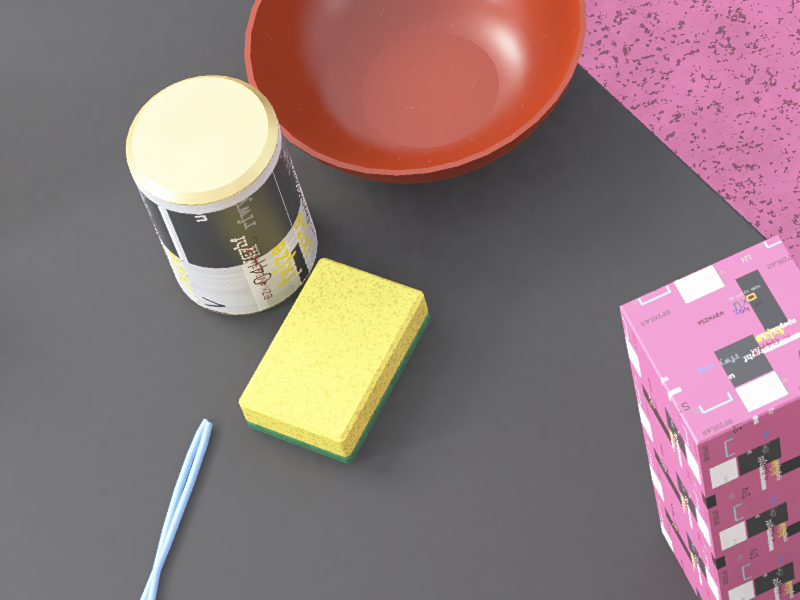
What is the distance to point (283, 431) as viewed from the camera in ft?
4.674

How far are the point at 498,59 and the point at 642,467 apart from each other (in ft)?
0.820

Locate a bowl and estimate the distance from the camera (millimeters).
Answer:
[412,78], 1530 millimeters

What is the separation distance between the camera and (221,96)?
141.1cm

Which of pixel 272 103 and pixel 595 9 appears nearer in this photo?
pixel 272 103

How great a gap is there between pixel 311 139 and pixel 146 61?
12.8 cm

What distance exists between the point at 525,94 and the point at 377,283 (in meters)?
0.138

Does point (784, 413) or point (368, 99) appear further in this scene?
point (368, 99)

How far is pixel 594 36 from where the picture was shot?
2.606 metres

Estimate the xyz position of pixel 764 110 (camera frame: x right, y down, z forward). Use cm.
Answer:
(31.3, -16.3, 253.7)

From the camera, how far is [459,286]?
1.465 metres

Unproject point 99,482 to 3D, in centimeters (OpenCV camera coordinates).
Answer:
(-14.6, 8.9, 144.0)

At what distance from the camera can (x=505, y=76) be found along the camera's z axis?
1520 mm

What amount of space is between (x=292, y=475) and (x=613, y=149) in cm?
23.6

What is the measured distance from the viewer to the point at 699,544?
1.278 metres

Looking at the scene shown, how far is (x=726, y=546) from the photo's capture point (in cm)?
124.6

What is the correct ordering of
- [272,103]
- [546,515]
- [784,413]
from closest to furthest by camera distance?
[784,413] < [546,515] < [272,103]

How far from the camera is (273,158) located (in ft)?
4.578
